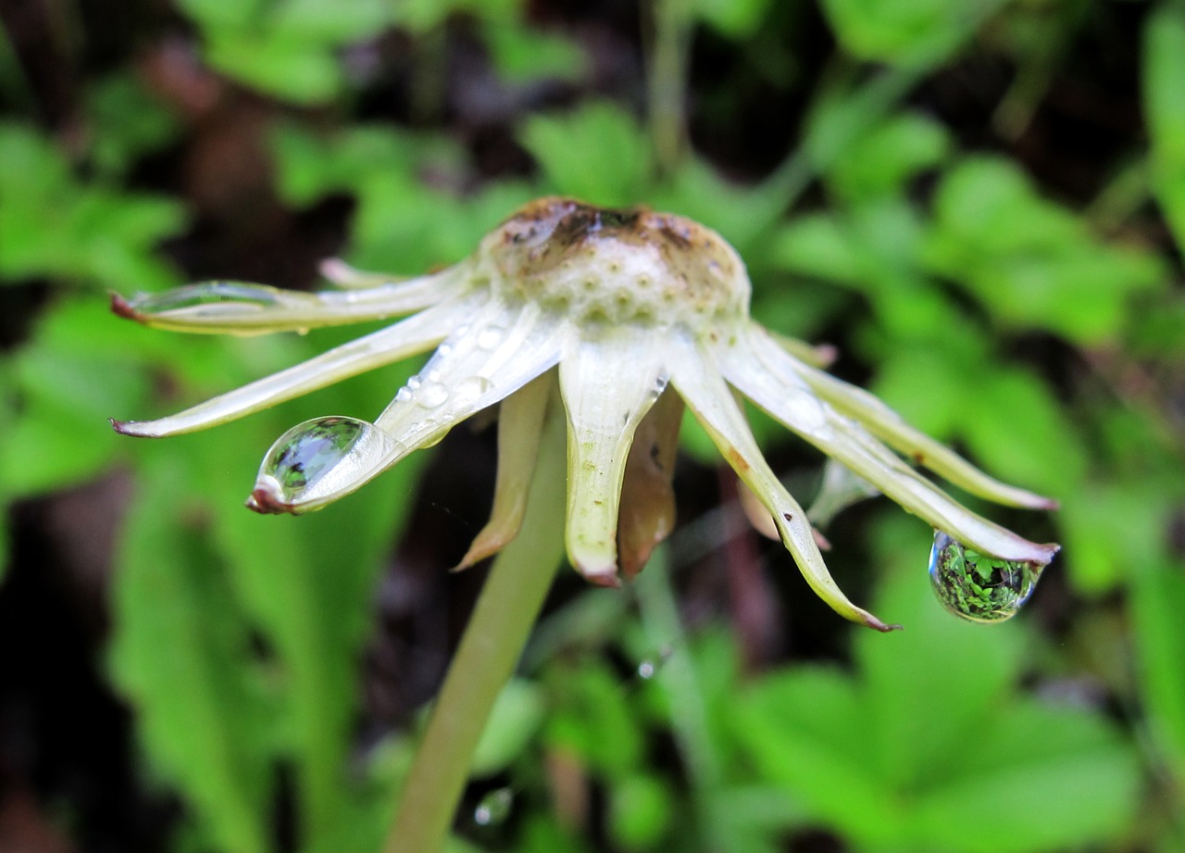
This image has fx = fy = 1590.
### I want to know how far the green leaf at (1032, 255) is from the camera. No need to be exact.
4 inches

